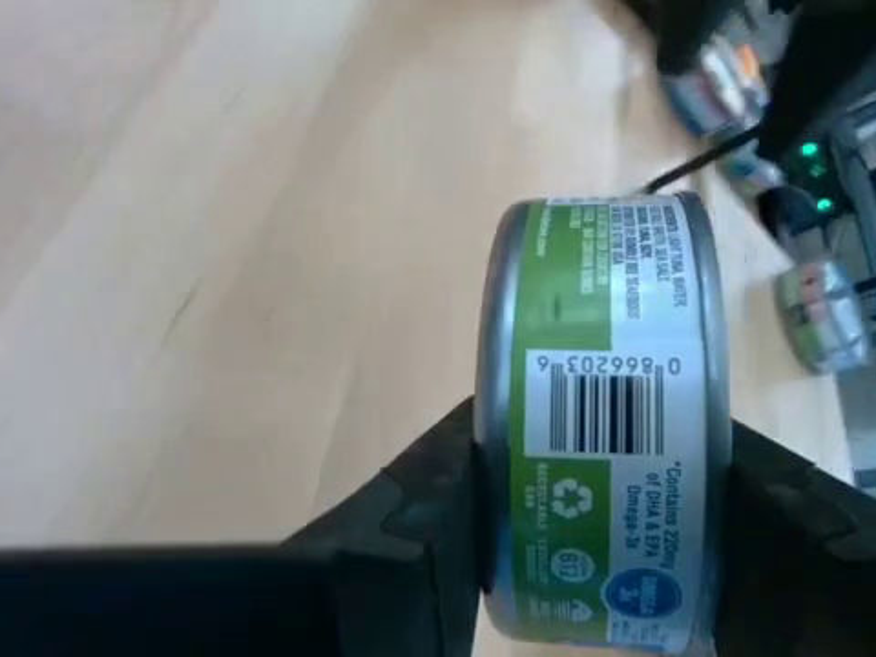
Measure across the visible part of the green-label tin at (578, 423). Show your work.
True span ≈ 3.8 cm
Edge pixels: (477, 423), (729, 423)
Span in pixels = 729 - 477 = 252 px
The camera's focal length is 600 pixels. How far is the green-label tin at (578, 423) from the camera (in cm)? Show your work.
Distance = focal length · true span / span in pixels = 600 · 3.8 / 252 = 9.0 cm
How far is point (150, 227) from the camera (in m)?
0.176
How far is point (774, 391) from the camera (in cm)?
38.1
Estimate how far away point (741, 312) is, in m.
0.381
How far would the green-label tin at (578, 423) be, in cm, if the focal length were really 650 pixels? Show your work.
Distance = focal length · true span / span in pixels = 650 · 3.8 / 252 = 9.8 cm
